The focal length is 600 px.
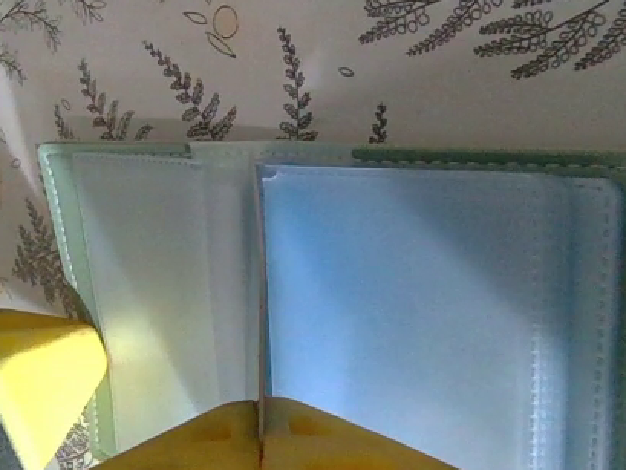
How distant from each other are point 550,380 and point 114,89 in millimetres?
125

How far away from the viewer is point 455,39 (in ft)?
0.339

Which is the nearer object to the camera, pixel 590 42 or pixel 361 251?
pixel 590 42

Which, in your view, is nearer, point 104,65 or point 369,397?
point 369,397

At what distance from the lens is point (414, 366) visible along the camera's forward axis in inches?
4.56

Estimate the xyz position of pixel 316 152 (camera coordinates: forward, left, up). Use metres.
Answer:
(0.124, 0.000, 0.017)

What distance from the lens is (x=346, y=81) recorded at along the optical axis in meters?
0.117

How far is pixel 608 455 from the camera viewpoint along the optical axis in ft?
0.332

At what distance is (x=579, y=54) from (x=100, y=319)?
142 millimetres

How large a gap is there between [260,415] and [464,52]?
68 millimetres

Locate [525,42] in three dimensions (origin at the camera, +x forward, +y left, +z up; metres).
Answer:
(0.097, -0.034, 0.031)

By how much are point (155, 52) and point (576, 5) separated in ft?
0.315

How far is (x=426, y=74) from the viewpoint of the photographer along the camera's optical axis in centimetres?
10.8

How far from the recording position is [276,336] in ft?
0.435

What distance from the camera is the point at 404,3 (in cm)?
10.7

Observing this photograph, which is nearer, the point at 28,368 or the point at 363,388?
the point at 363,388

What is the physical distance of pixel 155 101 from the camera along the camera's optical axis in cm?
14.9

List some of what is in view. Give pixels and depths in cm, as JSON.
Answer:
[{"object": "blue credit card", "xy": [401, 313], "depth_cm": 11.4}]
